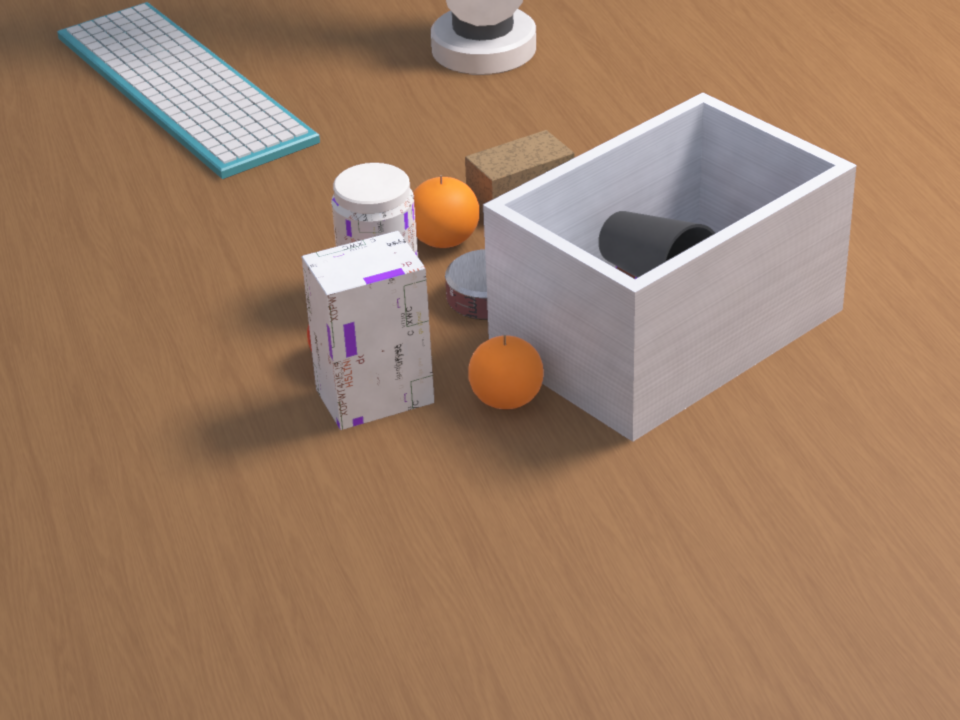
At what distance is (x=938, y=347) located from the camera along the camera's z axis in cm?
189.2

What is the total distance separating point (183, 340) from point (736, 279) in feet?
1.844

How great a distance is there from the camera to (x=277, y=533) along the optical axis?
1.710 meters

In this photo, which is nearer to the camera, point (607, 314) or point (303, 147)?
point (607, 314)

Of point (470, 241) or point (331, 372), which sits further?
point (470, 241)

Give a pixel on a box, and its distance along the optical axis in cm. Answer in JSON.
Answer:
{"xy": [369, 329], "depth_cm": 176.9}

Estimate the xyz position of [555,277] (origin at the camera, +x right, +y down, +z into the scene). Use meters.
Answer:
(0.069, -0.076, 1.775)

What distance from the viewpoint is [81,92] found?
2.366 meters

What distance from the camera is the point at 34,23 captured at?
2518 millimetres

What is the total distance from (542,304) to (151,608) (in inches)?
18.15

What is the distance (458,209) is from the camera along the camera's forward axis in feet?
6.626

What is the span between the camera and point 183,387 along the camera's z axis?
1885 millimetres

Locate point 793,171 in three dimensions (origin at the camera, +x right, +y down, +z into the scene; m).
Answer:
(0.308, -0.185, 1.896)

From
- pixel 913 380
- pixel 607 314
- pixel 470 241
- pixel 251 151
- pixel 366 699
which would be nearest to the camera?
pixel 366 699

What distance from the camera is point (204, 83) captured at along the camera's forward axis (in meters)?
2.338

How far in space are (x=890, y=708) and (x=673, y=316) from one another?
0.415 m

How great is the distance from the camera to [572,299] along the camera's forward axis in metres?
1.769

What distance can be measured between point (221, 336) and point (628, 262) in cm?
42.1
